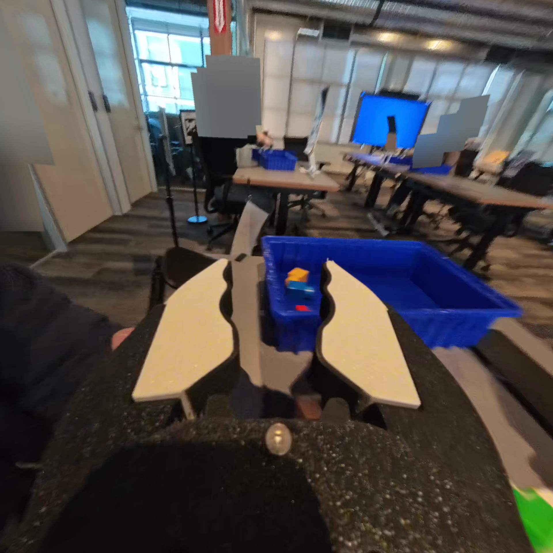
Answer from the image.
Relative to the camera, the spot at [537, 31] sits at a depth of 3.8 meters.
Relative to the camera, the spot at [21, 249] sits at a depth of 1.9 meters.
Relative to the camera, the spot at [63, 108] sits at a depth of 2.0 meters.
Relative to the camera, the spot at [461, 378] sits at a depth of 0.4 meters.
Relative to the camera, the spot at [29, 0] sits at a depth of 1.7 meters.
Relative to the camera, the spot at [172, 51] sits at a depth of 4.4 meters.
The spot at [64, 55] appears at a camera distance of 2.0 meters.
